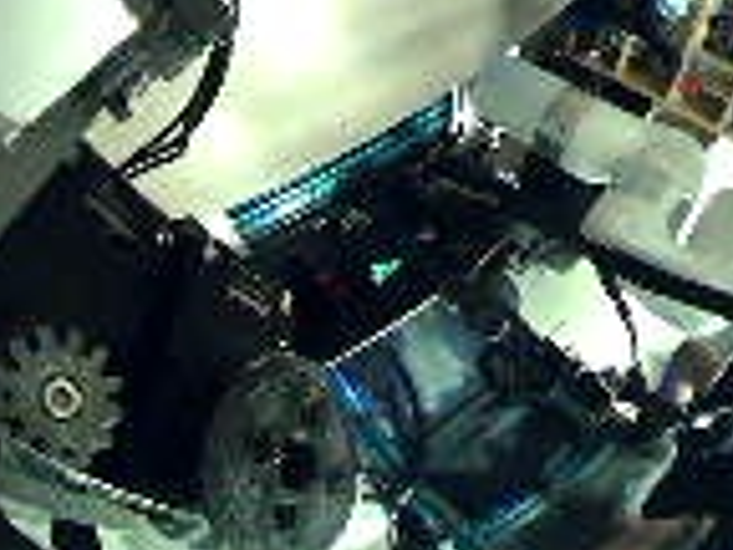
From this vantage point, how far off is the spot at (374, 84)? 0.261m from the camera.
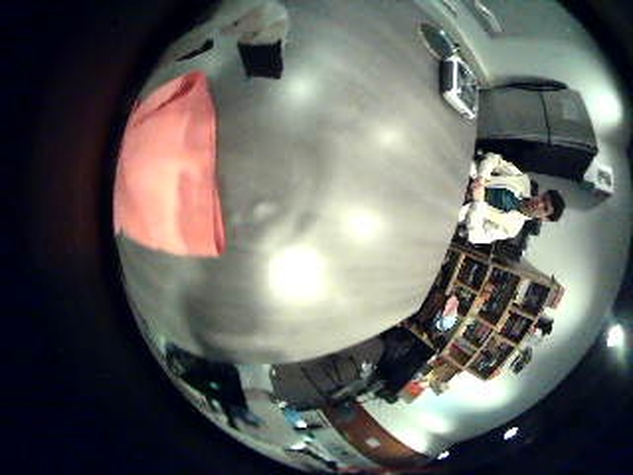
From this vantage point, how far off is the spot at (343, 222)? 0.233m from the camera.
